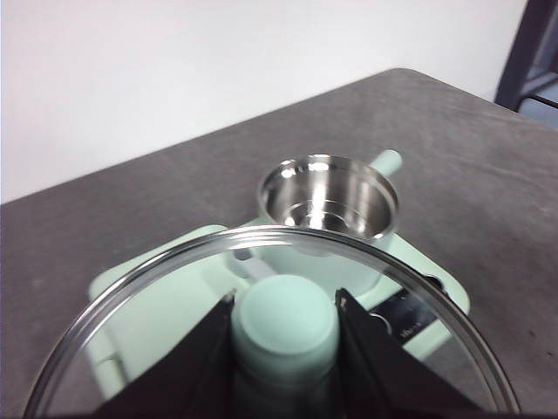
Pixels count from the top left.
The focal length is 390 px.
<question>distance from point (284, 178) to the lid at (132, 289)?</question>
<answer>approximately 31.8 cm</answer>
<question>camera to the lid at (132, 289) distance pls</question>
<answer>approximately 16.0 cm</answer>
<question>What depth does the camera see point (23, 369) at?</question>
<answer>approximately 42.8 cm</answer>
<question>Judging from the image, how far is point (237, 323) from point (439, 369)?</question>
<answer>approximately 38.0 cm</answer>
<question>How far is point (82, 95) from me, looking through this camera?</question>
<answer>approximately 61.7 cm</answer>
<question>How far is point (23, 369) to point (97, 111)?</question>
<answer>approximately 39.7 cm</answer>
